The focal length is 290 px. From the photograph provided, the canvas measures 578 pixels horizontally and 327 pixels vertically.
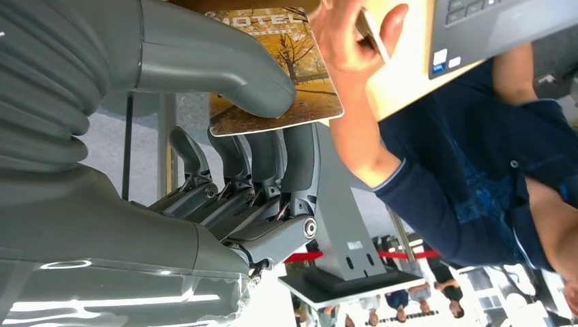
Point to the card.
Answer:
(308, 68)

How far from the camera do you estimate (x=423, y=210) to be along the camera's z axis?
45.9 cm

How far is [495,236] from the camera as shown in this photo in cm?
47.4
